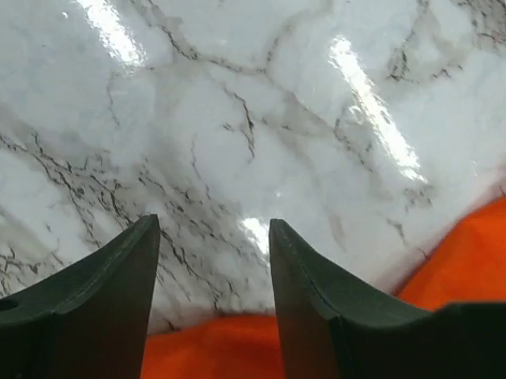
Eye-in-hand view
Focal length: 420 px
### Estimate the straight-line distance from the gripper tips to the orange cloth seen at (213, 375). In meters, please. Leave out the unit.
0.072

